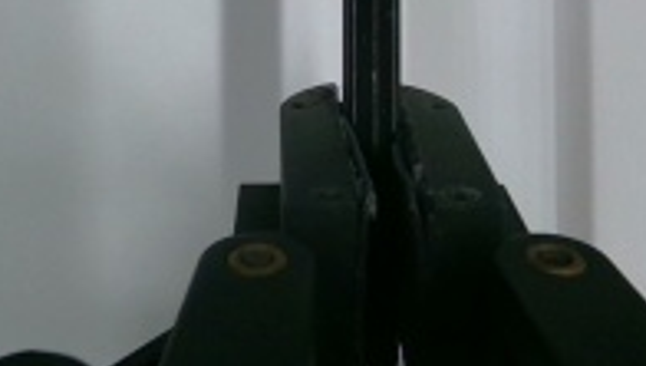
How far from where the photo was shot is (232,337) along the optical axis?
0.063 meters

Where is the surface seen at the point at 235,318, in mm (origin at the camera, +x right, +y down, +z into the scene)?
(-8, 12, 66)

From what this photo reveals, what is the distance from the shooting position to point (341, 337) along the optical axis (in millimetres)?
82

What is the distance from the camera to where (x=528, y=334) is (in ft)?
0.219

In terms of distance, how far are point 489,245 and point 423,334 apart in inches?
0.49

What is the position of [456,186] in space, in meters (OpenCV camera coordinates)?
(0.015, 0.000, 0.080)

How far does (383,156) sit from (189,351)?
4.2 centimetres

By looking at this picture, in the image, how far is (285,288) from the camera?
2.74 inches

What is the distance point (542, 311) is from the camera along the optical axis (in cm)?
6.7

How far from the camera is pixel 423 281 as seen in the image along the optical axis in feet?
0.262

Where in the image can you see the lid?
(70, 44)

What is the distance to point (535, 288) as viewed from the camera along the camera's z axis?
7.0cm

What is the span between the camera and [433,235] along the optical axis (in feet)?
0.257
